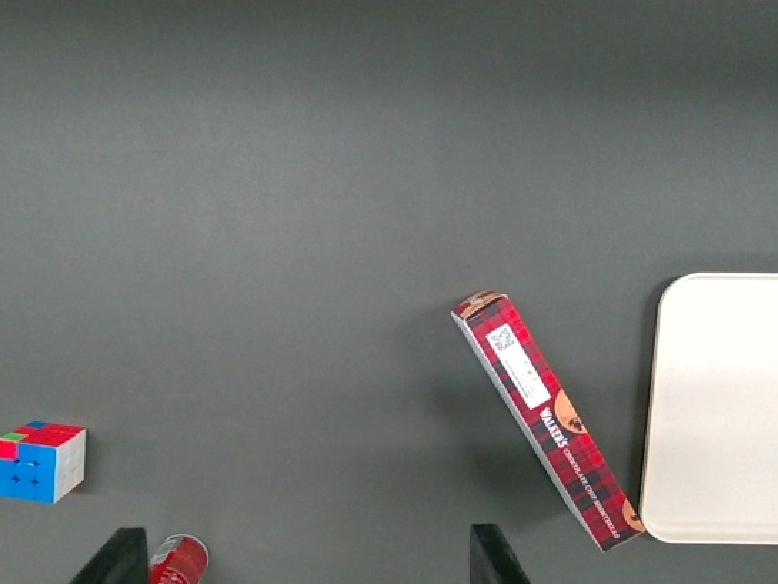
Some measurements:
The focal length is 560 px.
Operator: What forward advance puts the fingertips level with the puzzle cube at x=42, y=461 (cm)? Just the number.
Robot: 30.7
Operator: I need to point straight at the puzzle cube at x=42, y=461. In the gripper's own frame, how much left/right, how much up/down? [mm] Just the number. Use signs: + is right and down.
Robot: -251, 97
